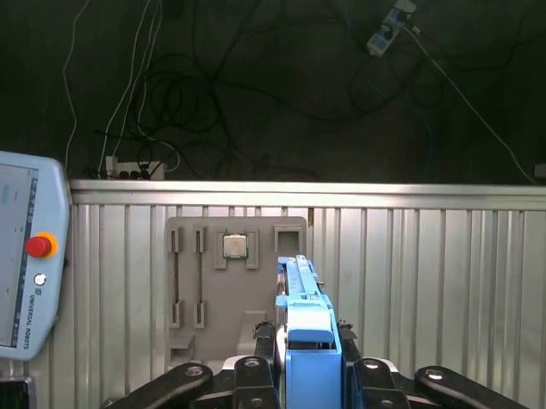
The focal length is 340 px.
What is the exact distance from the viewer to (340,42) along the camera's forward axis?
4.352 ft

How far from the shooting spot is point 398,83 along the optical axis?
1331 mm

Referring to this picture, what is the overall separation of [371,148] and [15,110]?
1449 mm

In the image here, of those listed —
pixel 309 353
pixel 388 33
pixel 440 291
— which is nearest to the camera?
pixel 309 353

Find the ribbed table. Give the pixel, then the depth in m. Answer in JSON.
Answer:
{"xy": [445, 282], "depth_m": 0.514}

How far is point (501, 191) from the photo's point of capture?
0.511 meters

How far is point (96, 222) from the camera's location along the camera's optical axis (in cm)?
51.7

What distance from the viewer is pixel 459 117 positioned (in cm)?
133.6

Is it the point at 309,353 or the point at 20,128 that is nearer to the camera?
the point at 309,353

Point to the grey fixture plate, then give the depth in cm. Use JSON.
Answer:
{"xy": [239, 294], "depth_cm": 50.9}

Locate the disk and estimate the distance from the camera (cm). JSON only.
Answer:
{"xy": [303, 308], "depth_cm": 14.7}

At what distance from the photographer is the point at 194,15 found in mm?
1342

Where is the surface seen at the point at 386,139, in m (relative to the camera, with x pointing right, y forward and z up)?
(0.445, 1.340, 0.254)

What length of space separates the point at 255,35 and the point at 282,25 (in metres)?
0.111

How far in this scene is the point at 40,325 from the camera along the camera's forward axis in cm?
48.3

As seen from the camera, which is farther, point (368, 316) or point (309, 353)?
point (368, 316)

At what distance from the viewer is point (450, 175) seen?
1347 millimetres

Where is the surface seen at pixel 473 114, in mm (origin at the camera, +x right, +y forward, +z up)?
(790, 1336, 357)

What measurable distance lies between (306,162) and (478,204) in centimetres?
86.8

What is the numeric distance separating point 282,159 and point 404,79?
57.2 cm
